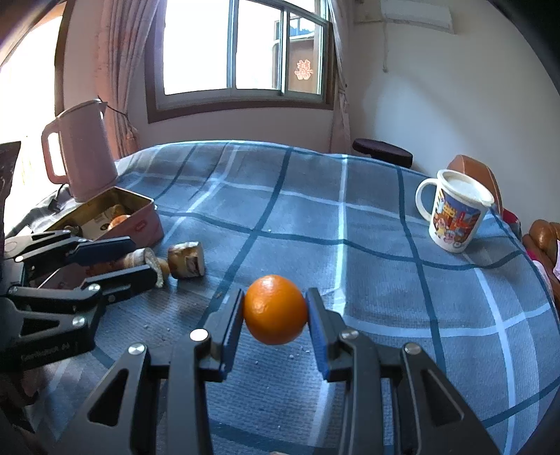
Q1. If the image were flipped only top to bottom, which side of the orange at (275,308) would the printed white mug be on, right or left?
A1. right

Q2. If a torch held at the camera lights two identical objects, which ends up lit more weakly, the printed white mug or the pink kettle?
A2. the pink kettle

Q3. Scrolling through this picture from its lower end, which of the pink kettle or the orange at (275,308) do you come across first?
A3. the orange

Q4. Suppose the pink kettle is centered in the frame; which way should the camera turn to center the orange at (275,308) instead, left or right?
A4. right

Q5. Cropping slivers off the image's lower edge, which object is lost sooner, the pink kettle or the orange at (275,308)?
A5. the orange

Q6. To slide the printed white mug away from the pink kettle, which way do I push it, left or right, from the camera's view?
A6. right

